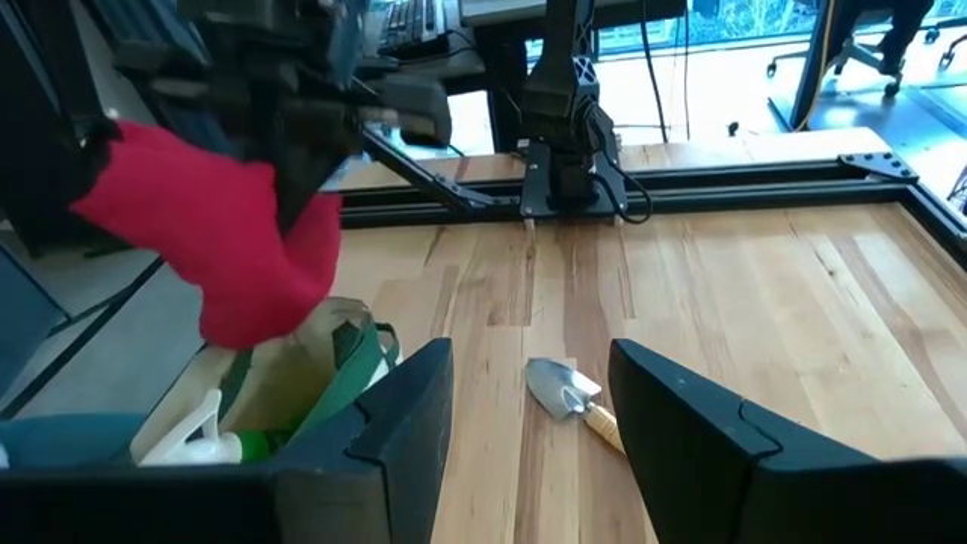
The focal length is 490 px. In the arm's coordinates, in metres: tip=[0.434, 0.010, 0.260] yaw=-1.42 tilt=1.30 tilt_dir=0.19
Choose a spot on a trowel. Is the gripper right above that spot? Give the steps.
Trowel: at (567, 389)
Going straight down, the gripper lands: below the picture
Offset right in the picture ≈ 0.015 m
Offset up in the picture ≈ 0.195 m
Picture right, in the arm's axes = (cos(yaw), sin(yaw)) = (cos(-1.42), sin(-1.42)) = (0.150, -0.989)
Picture up, in the arm's axes = (-sin(yaw), cos(yaw)) = (0.989, 0.150)
Move = offset right × picture right + offset up × picture up = 0.015 × (0.150, -0.989) + 0.195 × (0.989, 0.150) = (0.195, 0.014) m
New position = tip + move = (0.434, 0.010) + (0.195, 0.014) = (0.629, 0.024) m
Distance to move = √(0.195² + 0.014²) = 0.196 m
Lined up (within 0.02 m)? 0.196 ≥ 0.02, so no
